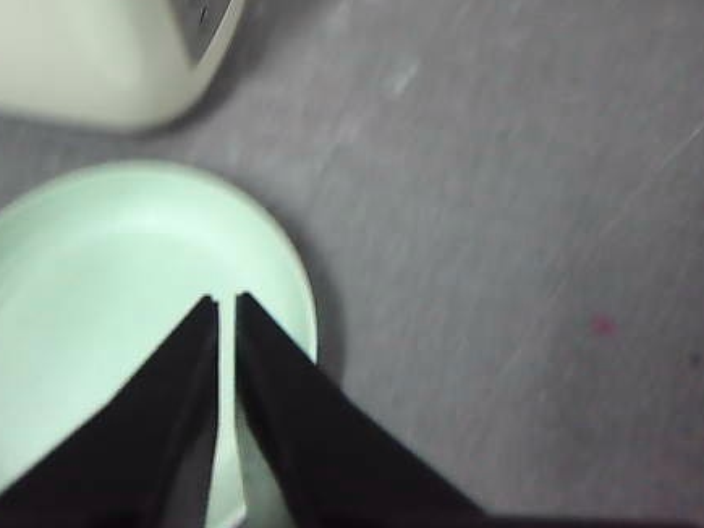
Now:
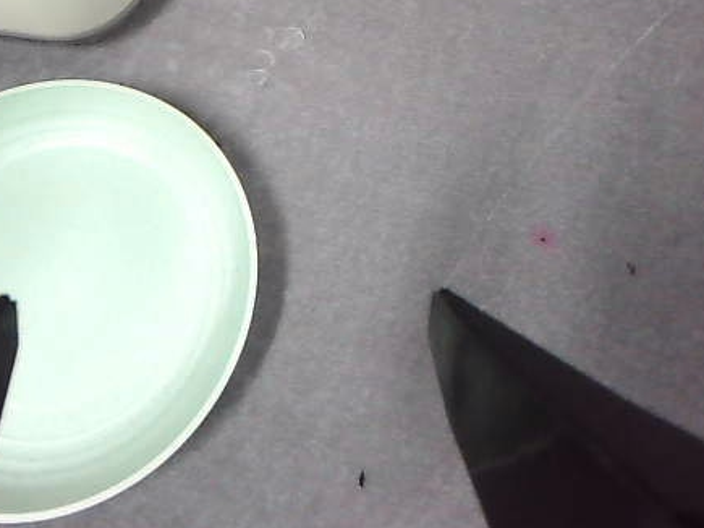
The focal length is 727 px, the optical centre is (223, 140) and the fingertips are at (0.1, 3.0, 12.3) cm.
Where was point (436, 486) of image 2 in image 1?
out of view
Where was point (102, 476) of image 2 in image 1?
out of view
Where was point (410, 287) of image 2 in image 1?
[469, 373]
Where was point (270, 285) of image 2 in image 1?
[330, 364]
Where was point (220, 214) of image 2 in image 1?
[280, 294]
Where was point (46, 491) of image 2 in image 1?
out of view
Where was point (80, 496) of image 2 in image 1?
out of view
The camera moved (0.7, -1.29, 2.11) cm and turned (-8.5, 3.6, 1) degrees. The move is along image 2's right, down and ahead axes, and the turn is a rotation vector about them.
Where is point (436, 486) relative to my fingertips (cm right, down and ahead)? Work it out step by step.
In image 1: out of view, so can't triangulate
Estimated depth ≈ 29.5 cm
Right of the camera = (x - centre x) · depth / focal length = (436 - 223) · 29.5 / 727 = 8.6 cm
Down from the camera = (y - centre y) · depth / focal length = (486 - 140) · 29.5 / 727 = 14.0 cm
From the fingertips = (right, down, depth) - fingertips = (8.6, 14.0, 29.5) - (0.1, 3.0, 12.3) = (8.5, 11.0, 17.2) cm
Would closing now pinch that exact spot? no
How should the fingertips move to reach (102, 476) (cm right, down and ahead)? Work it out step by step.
In image 1: out of view, so can't triangulate
Estimated depth ≈ 29.5 cm
Right of the camera = (x - centre x) · depth / focal length = (102 - 223) · 29.5 / 727 = -4.9 cm
Down from the camera = (y - centre y) · depth / focal length = (476 - 140) · 29.5 / 727 = 13.6 cm
From the fingertips = (right, down, depth) - fingertips = (-4.9, 13.6, 29.5) - (0.1, 3.0, 12.3) = (-5.0, 10.6, 17.2) cm
Would closing now pinch that exact spot? no
